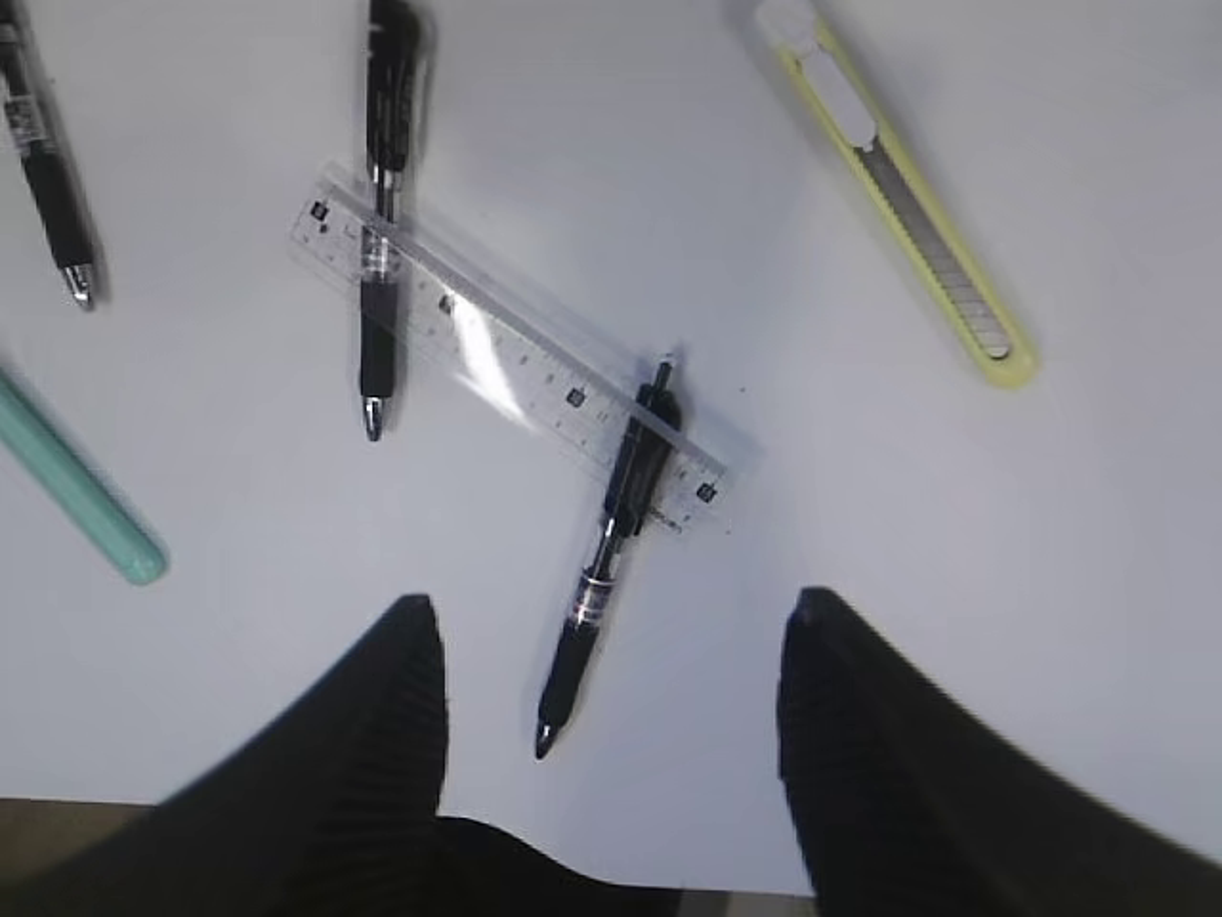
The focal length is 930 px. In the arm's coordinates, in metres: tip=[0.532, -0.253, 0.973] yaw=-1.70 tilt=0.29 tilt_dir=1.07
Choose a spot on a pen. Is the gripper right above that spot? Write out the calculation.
Pen: pixel (642, 449)
Spot straight below the gripper: (752, 328)
Error right in the picture ≈ -0.030 m
Error up in the picture ≈ -0.037 m
Picture right, in the arm's axes = (cos(yaw), sin(yaw)) = (cos(-1.70), sin(-1.70)) = (-0.129, -0.992)
Picture up, in the arm's axes = (-sin(yaw), cos(yaw)) = (0.992, -0.129)
Move = error right × picture right + error up × picture up = -0.030 × (-0.129, -0.992) + (-0.037) × (0.992, -0.129) = (-0.033, 0.035) m
New position = tip + move = (0.532, -0.253) + (-0.033, 0.035) = (0.499, -0.218) m
Length of the move = √((-0.033)² + 0.035²) = 0.048 m
Lined up (within 0.02 m)? 0.048 ≥ 0.02, so no
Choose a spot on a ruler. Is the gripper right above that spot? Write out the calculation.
Ruler: pixel (468, 325)
Spot straight below the gripper: (752, 328)
Error right in the picture ≈ -0.087 m
Error up in the picture ≈ -0.002 m
Picture right, in the arm's axes = (cos(yaw), sin(yaw)) = (cos(-1.70), sin(-1.70)) = (-0.129, -0.992)
Picture up, in the arm's axes = (-sin(yaw), cos(yaw)) = (0.992, -0.129)
Move = error right × picture right + error up × picture up = -0.087 × (-0.129, -0.992) + (-0.002) × (0.992, -0.129) = (0.009, 0.087) m
New position = tip + move = (0.532, -0.253) + (0.009, 0.087) = (0.541, -0.166) m
Length of the move = √(0.009² + 0.087²) = 0.087 m
Lined up (within 0.02 m)? 0.087 ≥ 0.02, so no
